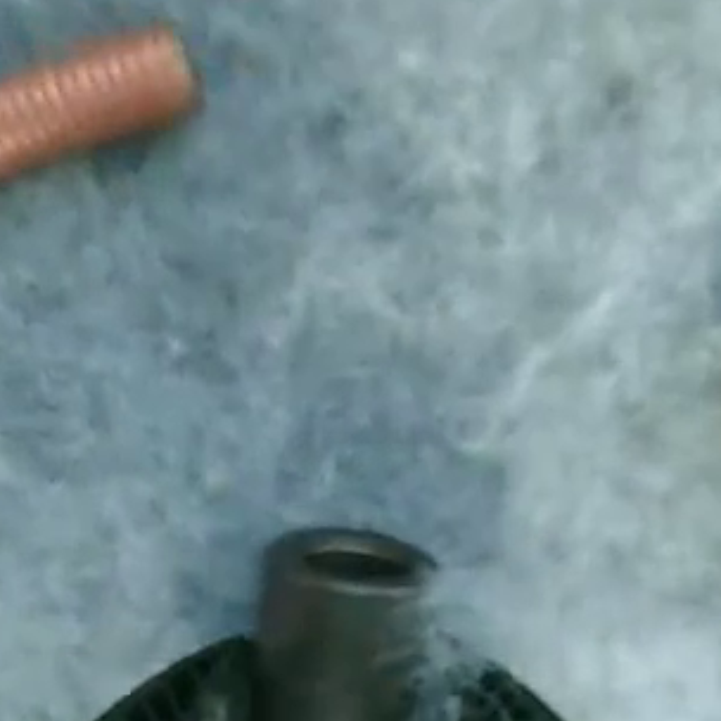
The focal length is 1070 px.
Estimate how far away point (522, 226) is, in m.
0.100
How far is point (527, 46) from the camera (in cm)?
9.5
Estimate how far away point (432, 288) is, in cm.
10.3
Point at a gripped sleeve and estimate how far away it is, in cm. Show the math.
Location: (337, 610)
Edge pixels: (244, 699), (411, 719)
Apparent size = √((411 - 244)² + (719 - 699)²) = 168 px
True size ≈ 1.7 cm
Distance from the camera = focal length · true size / apparent size = 1070 · 1.7 / 168 = 10.8 cm
